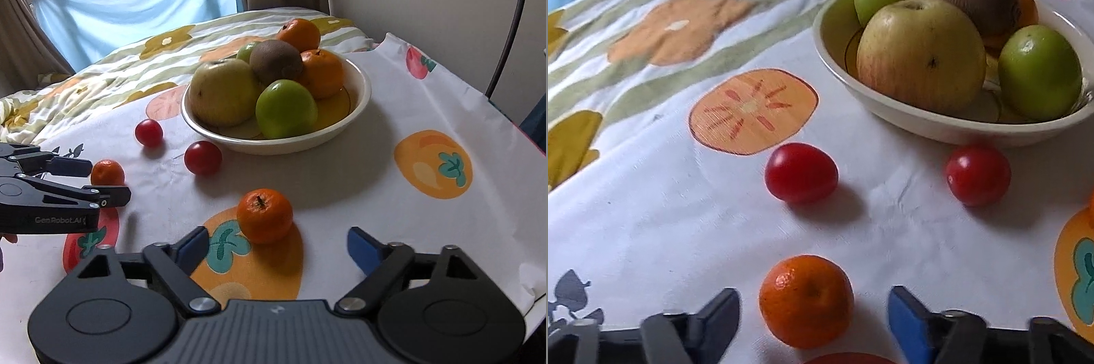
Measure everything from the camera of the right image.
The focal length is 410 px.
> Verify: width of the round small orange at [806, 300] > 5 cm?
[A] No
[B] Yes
[A] No
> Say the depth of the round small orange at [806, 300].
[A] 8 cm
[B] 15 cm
[B] 15 cm
